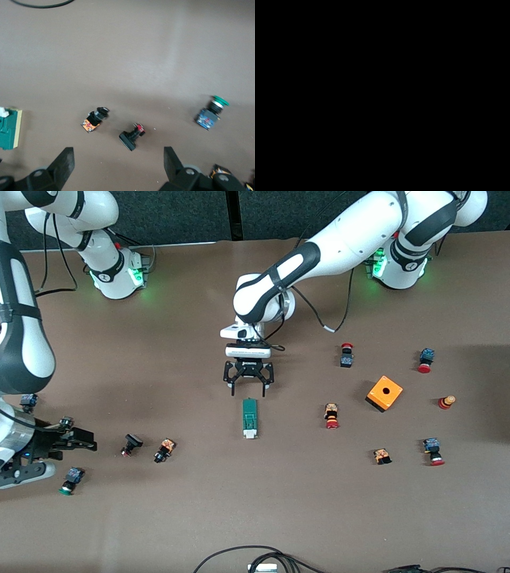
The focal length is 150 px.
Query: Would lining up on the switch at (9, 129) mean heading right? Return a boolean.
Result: false
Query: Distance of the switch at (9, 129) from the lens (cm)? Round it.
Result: roughly 45 cm
